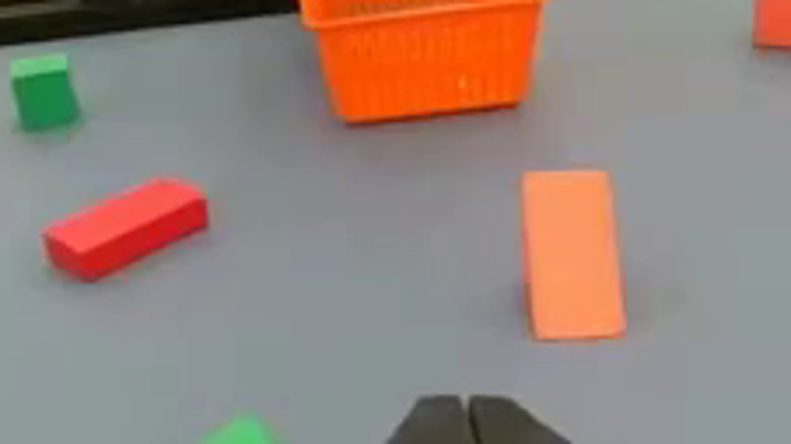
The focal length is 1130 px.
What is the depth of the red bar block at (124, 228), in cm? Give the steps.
Real size ≈ 6.5 cm
Endpoints: (52, 262), (202, 193)
Size in the image = √((202 - 52)² + (262 - 193)²) = 165 px
Depth = focal length · real size / size in the image = 1130 · 6.5 / 165 = 44.5 cm
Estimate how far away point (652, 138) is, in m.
0.504
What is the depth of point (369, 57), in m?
0.522
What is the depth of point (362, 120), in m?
0.541
